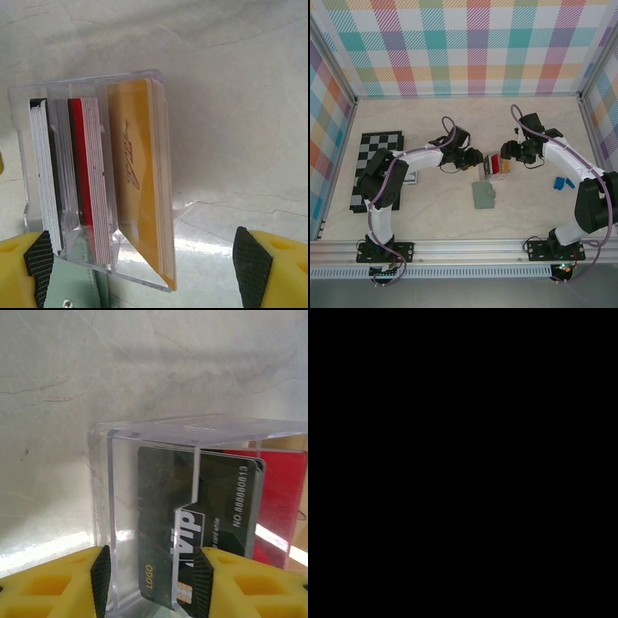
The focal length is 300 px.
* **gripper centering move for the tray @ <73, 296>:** left 5.1 cm and down 13.8 cm
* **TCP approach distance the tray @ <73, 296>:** 7.9 cm
